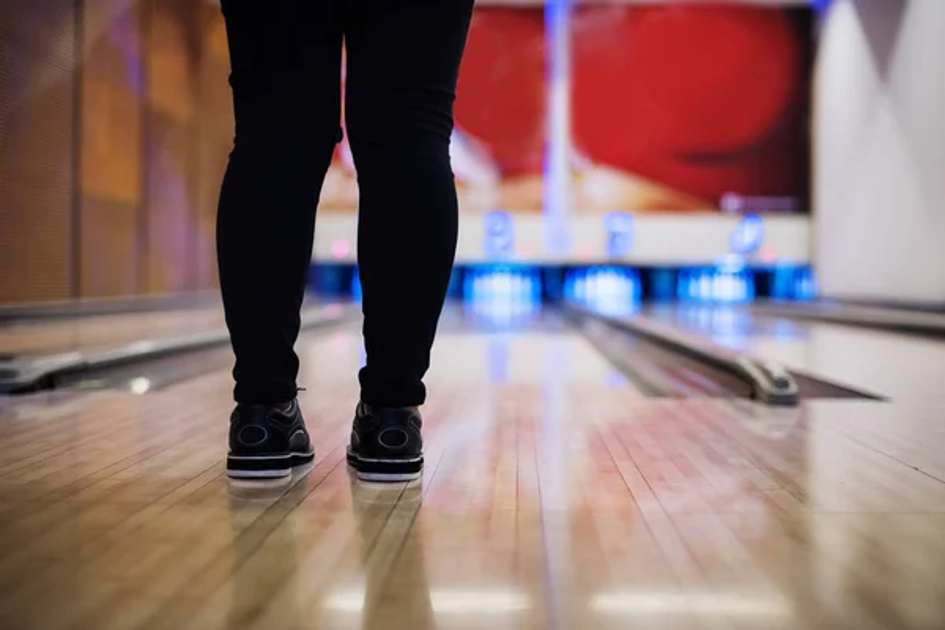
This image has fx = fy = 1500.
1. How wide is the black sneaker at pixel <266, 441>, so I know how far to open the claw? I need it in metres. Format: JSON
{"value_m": 0.092}
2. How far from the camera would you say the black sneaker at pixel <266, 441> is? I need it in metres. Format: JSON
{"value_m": 1.874}
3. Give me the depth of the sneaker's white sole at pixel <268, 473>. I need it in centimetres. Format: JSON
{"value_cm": 188.1}
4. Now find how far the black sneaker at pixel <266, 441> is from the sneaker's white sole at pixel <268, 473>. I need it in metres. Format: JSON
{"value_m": 0.041}
